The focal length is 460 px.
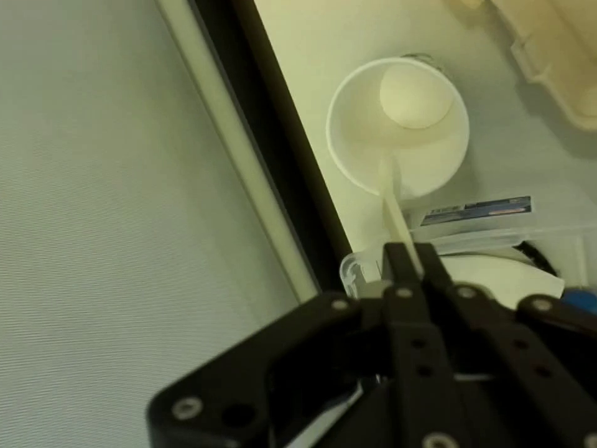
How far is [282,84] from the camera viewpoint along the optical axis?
434mm

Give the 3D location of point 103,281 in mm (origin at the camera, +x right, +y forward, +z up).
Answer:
(-137, 332, -41)

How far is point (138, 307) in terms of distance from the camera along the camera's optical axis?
1.149ft

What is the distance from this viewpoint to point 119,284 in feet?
1.118

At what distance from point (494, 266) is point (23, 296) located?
373 mm

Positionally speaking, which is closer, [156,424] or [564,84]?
[156,424]

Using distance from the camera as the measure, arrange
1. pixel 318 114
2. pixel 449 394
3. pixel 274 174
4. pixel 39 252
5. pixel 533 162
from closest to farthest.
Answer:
pixel 449 394, pixel 39 252, pixel 533 162, pixel 318 114, pixel 274 174

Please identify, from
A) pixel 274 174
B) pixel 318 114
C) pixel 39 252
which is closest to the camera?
pixel 39 252

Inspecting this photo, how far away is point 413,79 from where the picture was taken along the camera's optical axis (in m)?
0.366

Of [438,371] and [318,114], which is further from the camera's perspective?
[318,114]

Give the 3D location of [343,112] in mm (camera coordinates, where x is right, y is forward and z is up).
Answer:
(31, 307, 75)

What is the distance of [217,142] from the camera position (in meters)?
0.456

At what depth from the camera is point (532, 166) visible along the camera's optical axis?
0.370 metres

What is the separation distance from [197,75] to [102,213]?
178 mm

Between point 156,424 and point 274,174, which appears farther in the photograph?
point 274,174

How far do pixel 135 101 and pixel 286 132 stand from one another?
164 mm

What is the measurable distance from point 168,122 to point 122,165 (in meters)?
0.067

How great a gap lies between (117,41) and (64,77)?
0.210 feet

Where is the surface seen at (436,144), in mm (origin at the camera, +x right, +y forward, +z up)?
(104, 338, 60)

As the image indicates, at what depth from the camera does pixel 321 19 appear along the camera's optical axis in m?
0.377

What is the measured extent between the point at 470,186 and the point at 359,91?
0.153 meters

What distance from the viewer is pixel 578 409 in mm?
73

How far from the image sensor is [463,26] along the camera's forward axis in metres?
0.340
